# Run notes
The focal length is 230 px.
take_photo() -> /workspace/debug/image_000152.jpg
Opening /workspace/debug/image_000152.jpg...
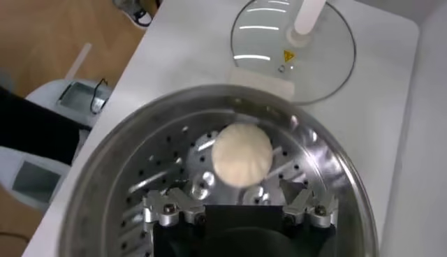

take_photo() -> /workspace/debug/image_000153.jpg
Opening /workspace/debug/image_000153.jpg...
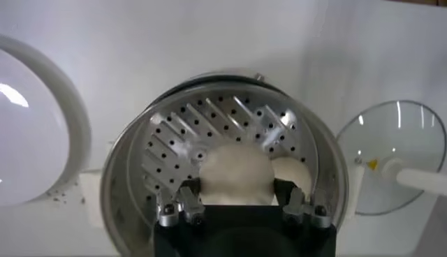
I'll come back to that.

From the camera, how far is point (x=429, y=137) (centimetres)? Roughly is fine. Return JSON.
{"estimate_cm": 52}
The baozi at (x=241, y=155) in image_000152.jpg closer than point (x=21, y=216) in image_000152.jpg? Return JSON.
{"estimate": true}
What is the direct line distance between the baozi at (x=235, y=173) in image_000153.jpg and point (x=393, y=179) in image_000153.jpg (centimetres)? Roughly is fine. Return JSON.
{"estimate_cm": 48}
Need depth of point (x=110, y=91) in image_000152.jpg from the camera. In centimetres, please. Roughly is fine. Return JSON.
{"estimate_cm": 106}
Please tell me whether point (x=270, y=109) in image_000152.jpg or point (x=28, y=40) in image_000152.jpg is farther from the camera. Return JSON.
{"estimate": "point (x=28, y=40) in image_000152.jpg"}
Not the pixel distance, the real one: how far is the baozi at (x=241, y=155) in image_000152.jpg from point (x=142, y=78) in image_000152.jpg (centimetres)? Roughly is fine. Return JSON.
{"estimate_cm": 34}
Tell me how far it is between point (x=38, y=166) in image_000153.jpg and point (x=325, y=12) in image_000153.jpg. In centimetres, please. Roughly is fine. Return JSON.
{"estimate_cm": 64}
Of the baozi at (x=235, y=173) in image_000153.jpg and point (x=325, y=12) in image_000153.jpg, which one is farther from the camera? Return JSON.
{"estimate": "point (x=325, y=12) in image_000153.jpg"}
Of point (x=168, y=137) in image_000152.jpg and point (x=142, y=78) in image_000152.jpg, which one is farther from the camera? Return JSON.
{"estimate": "point (x=142, y=78) in image_000152.jpg"}
